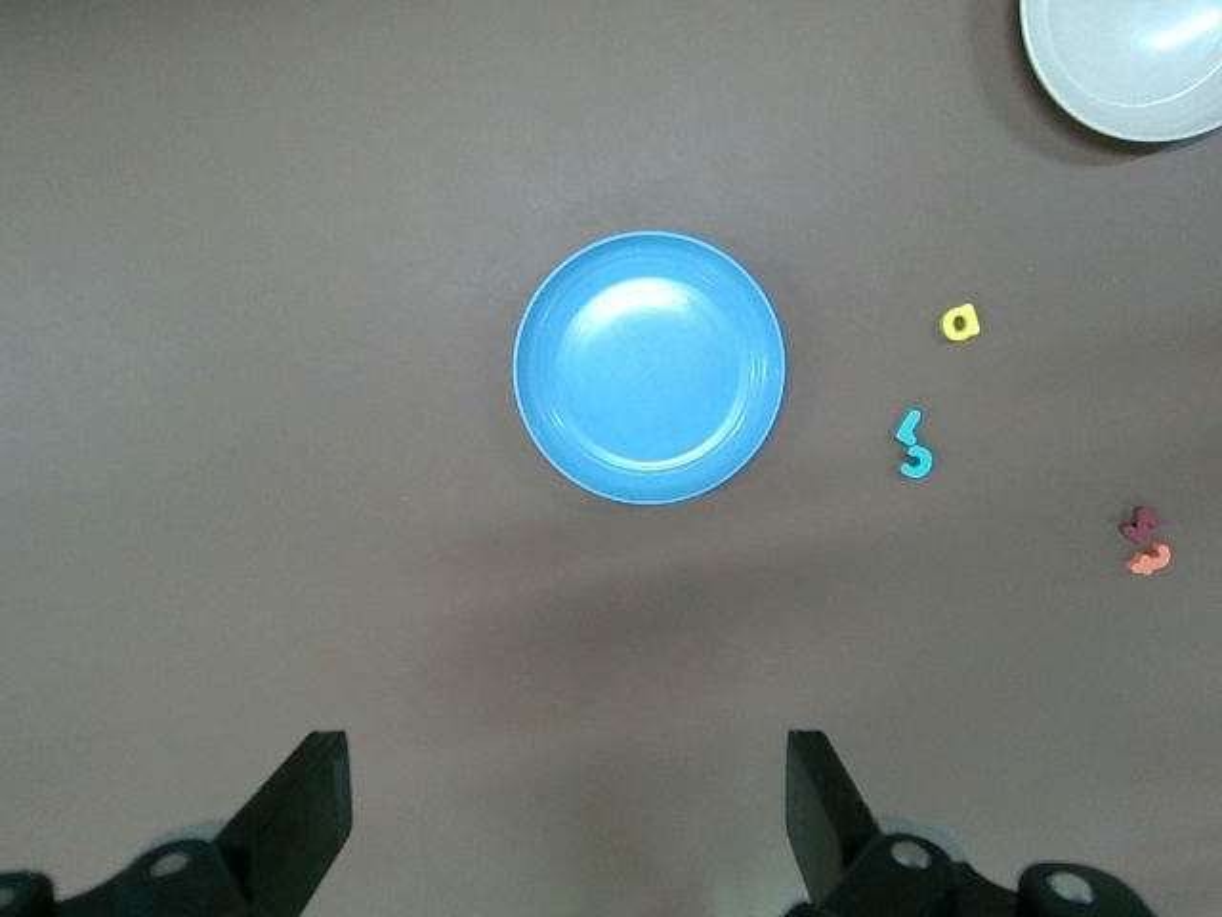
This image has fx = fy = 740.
the blue plate near [650, 365] depth: 55.4 cm
the beige-white plate near [1127, 65] depth from viewpoint: 51.0 cm
direct distance the beige-white plate near [1127, 65]–the blue plate near [650, 365]: 39.0 cm
